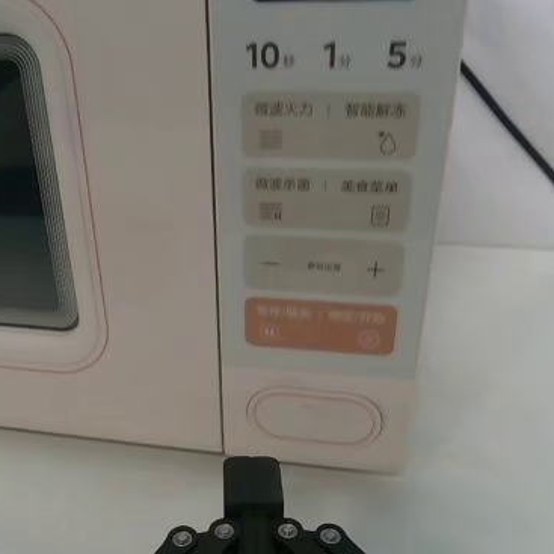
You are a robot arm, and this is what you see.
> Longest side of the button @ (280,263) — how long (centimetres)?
~5.9 cm
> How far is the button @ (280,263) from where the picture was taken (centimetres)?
~22.8 cm
